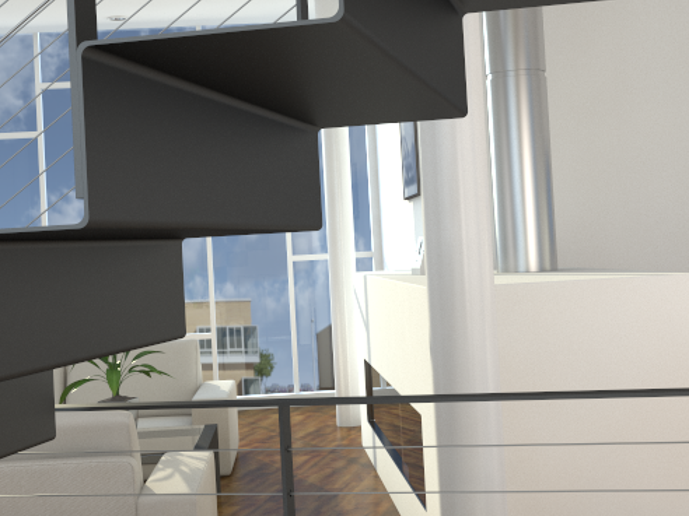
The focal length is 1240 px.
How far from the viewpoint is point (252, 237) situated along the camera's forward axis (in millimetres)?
7763

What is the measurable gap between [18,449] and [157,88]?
90 centimetres

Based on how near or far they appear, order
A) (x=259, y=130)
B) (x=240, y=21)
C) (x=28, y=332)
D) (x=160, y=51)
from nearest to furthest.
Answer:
(x=160, y=51) < (x=28, y=332) < (x=259, y=130) < (x=240, y=21)

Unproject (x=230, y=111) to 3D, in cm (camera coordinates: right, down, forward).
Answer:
(-14, -19, 156)

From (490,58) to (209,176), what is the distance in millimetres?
3136

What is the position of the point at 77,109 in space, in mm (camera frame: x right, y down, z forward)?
(-244, -136, 1126)

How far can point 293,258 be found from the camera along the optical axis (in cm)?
775

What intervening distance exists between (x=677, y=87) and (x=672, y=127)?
0.55 feet

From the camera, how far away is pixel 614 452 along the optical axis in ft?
11.1

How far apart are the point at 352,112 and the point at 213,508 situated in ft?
7.40

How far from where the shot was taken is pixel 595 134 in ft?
17.1

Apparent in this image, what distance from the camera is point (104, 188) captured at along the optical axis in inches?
45.8

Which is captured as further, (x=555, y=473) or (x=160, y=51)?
(x=555, y=473)

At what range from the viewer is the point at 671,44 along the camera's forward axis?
513 centimetres

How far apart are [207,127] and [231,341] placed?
6344 mm

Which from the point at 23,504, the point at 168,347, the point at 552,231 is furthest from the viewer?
the point at 168,347

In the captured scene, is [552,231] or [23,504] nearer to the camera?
[23,504]

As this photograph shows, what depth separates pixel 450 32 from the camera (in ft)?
5.91

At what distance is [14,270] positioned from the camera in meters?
1.50

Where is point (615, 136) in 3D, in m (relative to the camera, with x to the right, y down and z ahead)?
(1.13, -0.51, 5.19)

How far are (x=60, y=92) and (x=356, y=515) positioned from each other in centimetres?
414

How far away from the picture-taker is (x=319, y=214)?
2.01m

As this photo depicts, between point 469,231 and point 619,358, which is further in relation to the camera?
point 619,358
